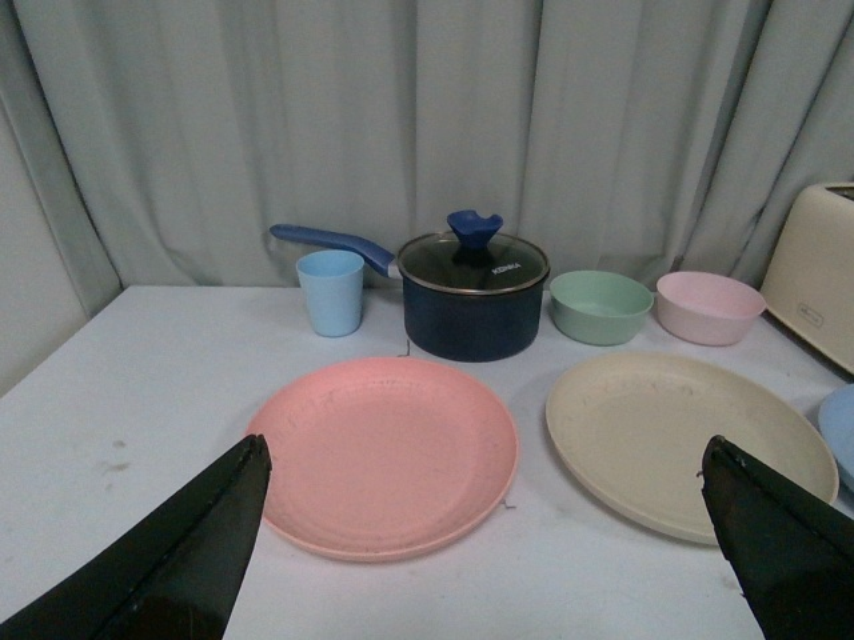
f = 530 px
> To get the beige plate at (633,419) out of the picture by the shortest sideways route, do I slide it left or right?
Right.
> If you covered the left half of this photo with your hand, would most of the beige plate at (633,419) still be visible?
Yes.
